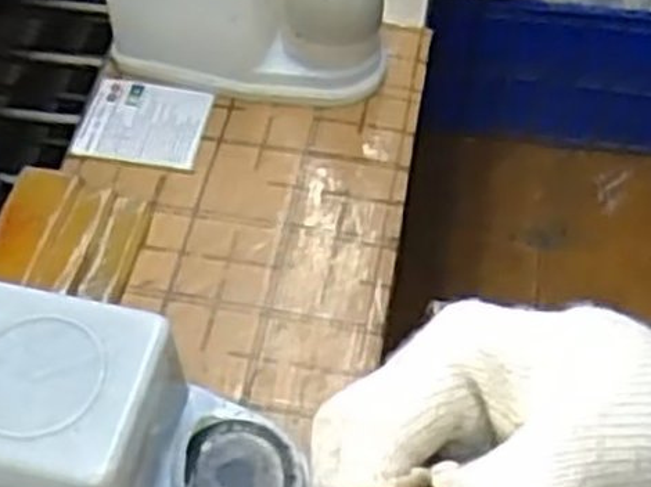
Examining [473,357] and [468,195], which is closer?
[473,357]

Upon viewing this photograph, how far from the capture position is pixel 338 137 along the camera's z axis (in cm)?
74.8

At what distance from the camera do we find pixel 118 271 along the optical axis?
669 mm

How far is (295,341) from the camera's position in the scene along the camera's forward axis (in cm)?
64.8

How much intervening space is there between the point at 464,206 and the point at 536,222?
0.394 feet

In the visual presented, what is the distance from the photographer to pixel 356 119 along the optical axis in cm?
75.8

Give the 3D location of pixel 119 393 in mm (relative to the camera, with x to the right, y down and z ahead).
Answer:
(-99, 72, 515)

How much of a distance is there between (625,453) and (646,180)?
61.72 inches

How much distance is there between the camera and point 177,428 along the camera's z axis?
57.9 centimetres

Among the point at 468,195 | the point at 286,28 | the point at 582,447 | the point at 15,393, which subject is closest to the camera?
the point at 582,447

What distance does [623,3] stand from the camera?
1.573 meters

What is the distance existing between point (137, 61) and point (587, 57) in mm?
1027

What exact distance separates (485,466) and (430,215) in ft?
4.445

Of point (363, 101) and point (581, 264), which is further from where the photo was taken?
point (581, 264)

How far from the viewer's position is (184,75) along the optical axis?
762mm

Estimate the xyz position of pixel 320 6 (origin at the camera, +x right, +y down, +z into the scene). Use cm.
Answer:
(-0.3, -16.2, 70.9)

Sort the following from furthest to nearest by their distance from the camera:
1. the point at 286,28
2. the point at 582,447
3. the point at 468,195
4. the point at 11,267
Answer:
the point at 468,195, the point at 286,28, the point at 11,267, the point at 582,447

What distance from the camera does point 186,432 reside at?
22.73 inches

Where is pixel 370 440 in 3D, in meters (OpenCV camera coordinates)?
(0.012, 0.052, 0.283)

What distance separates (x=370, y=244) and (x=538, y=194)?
1059 mm

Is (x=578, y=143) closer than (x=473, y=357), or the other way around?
(x=473, y=357)

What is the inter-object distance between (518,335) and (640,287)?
1.488m

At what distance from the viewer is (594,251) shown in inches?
67.03
